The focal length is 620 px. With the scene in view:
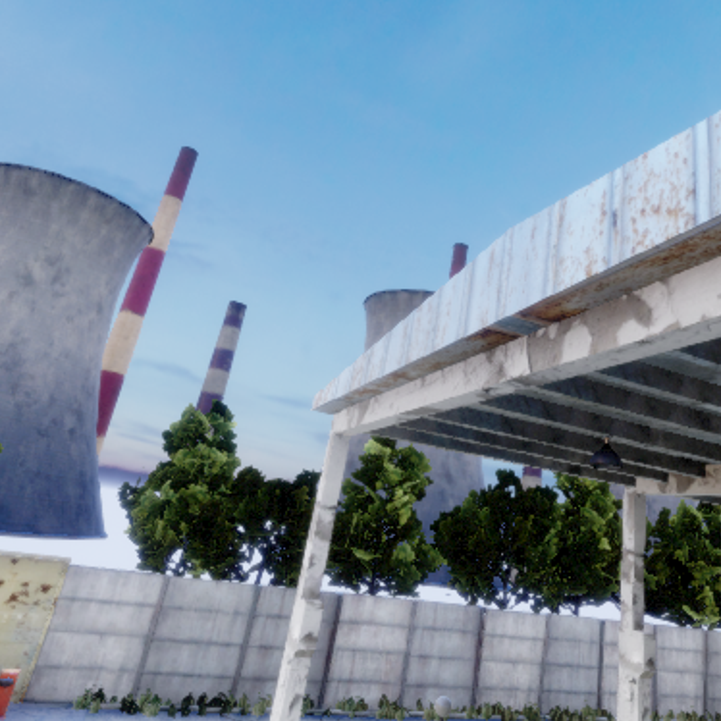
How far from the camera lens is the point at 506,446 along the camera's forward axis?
11.5 meters

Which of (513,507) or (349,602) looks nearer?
(349,602)

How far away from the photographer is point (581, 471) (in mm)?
13157

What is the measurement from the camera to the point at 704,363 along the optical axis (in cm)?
624

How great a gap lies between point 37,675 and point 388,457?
1464cm

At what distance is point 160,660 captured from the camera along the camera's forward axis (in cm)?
2251

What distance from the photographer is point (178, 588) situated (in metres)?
22.9

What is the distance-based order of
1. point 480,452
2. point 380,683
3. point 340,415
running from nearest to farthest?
1. point 340,415
2. point 480,452
3. point 380,683

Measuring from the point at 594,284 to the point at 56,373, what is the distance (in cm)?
9129

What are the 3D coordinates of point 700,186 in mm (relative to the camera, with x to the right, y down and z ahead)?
(2046, -1043, 3338)

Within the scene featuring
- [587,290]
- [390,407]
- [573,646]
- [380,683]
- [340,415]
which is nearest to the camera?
[587,290]

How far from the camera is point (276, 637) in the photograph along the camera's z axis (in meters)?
23.6

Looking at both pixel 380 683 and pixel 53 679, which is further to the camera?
pixel 380 683

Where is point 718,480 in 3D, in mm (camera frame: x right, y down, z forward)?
(6943, 2325, 11348)

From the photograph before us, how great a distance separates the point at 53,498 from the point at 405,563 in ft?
217

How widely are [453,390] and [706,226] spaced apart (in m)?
4.07

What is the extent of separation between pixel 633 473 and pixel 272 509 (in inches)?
667

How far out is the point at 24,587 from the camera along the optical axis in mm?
21880

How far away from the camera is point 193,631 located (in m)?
22.9

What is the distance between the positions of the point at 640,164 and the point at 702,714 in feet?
108

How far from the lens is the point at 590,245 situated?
4.33 meters

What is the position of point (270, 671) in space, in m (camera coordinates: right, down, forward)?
(-2.77, 10.46, 23.39)

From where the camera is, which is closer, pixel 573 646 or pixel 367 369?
pixel 367 369
